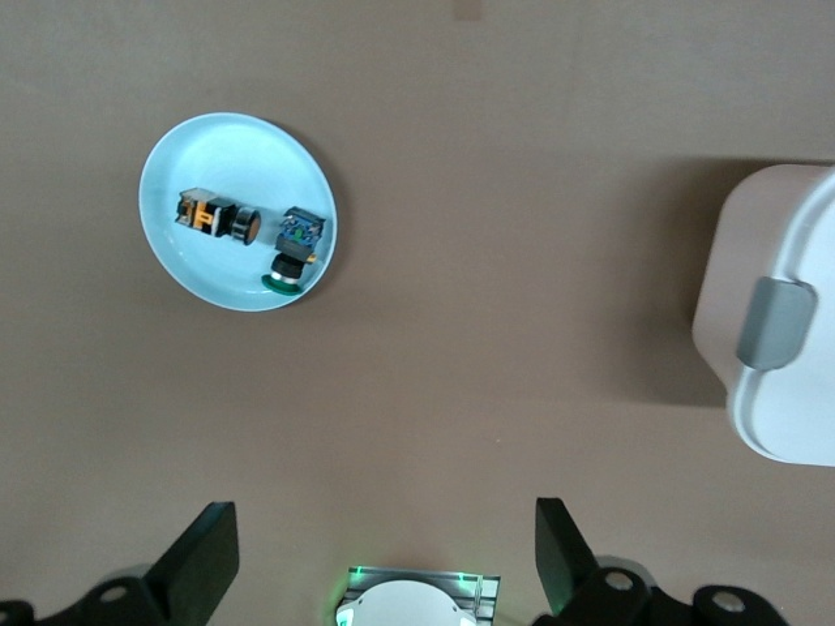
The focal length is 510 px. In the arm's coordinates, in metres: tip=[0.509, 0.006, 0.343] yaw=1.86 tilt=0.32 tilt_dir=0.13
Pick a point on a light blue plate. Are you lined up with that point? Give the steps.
Light blue plate: pixel (232, 155)
Where the gripper would land: (428, 238)
Error right in the picture ≈ -0.180 m
Error up in the picture ≈ 0.080 m
Picture right, in the arm's axes = (cos(yaw), sin(yaw)) = (cos(1.86), sin(1.86)) = (-0.285, 0.958)
Picture up, in the arm's axes = (-sin(yaw), cos(yaw)) = (-0.958, -0.285)
Move = error right * picture right + error up * picture up = -0.180 * (-0.285, 0.958) + 0.080 * (-0.958, -0.285) = (-0.025, -0.195) m
New position = tip + move = (0.509, 0.006) + (-0.025, -0.195) = (0.484, -0.189) m
Length of the move = sqrt((-0.025)^2 + (-0.195)^2) = 0.197 m
Lined up (within 0.02 m)? 0.197 >= 0.02, so no
